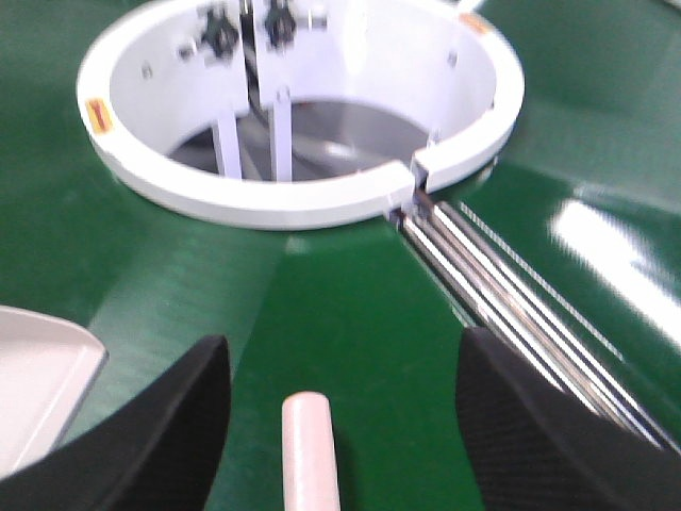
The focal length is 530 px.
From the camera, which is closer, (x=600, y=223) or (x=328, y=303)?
(x=328, y=303)

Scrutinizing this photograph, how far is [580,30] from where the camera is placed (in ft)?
3.275

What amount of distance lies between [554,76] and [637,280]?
431 mm

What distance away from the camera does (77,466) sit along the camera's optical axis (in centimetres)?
6.8

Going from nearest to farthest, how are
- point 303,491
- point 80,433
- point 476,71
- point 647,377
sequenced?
point 303,491 < point 80,433 < point 647,377 < point 476,71

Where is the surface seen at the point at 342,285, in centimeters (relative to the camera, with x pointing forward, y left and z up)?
(56.3, 0.2, -5.2)

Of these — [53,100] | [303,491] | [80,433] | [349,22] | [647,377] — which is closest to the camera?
[303,491]

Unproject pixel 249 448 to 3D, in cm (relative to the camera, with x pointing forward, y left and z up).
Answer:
(44.5, 8.0, -17.8)

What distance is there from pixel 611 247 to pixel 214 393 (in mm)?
625

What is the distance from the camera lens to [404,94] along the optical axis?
3.287 ft

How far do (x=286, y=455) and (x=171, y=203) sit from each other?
33.4 centimetres

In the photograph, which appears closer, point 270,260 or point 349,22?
point 270,260

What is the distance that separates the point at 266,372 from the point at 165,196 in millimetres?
245

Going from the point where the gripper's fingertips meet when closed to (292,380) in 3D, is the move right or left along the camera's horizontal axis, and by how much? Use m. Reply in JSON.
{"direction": "left", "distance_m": 0.048}

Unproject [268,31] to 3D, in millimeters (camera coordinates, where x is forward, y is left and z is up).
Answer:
(980, 140, 381)

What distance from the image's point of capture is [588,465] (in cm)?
6.7

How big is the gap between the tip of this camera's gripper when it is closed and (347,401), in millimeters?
376

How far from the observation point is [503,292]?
0.572 metres

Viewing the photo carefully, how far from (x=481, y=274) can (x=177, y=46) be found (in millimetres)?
636

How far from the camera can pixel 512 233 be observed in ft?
2.085

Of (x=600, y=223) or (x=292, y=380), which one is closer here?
(x=292, y=380)

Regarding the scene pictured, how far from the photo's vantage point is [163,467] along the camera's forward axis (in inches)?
3.06

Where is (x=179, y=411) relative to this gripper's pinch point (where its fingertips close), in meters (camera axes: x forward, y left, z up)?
(-0.035, 0.027, 0.002)

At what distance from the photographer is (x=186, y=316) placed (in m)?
0.527

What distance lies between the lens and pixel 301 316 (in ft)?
1.752

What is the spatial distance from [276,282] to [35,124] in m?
0.431

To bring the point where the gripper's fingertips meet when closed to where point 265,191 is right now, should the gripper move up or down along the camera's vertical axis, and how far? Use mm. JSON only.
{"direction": "up", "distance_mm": 82}
